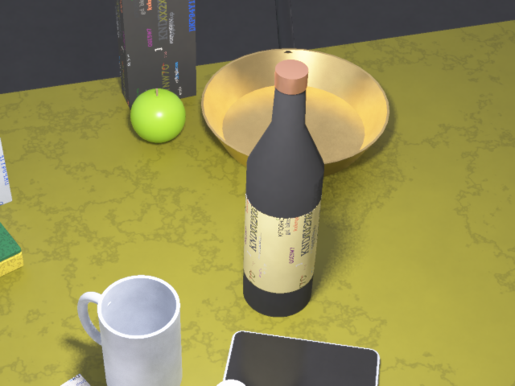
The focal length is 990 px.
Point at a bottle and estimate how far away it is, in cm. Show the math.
Pixel: (282, 203)
Edges: (246, 187), (321, 189)
Apparent size = sqrt((321 - 246)^2 + (189 - 187)^2) = 75 px
Real size ≈ 7.3 cm
Distance = focal length * real size / apparent size = 990 * 7.3 / 75 = 96.4 cm
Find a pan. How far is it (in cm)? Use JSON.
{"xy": [331, 100], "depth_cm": 134.0}
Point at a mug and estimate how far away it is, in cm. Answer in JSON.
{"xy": [137, 317], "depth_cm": 99.9}
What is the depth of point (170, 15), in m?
1.244
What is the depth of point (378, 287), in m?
1.105
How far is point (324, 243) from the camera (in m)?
1.152
